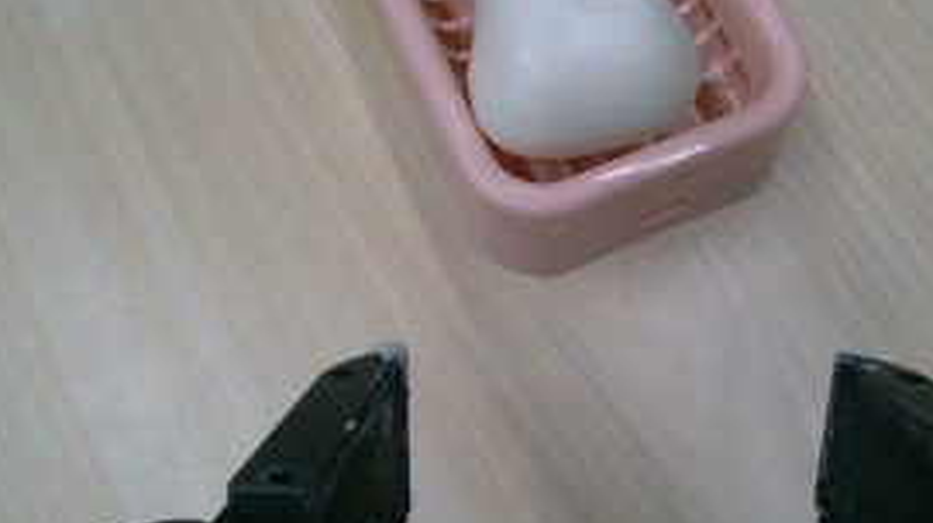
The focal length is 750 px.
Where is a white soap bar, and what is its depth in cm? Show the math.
Pixel: (586, 63)
Endpoints: (473, 50), (685, 30)
Apparent span = sqrt((685 - 473)^2 + (50 - 30)^2) = 213 px
True span ≈ 4.6 cm
Depth = focal length * true span / apparent span = 750 * 4.6 / 213 = 16.2 cm
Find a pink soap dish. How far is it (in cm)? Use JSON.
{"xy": [556, 211], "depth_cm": 16.2}
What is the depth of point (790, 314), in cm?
18.9
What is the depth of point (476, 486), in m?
0.178
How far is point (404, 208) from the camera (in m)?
0.196
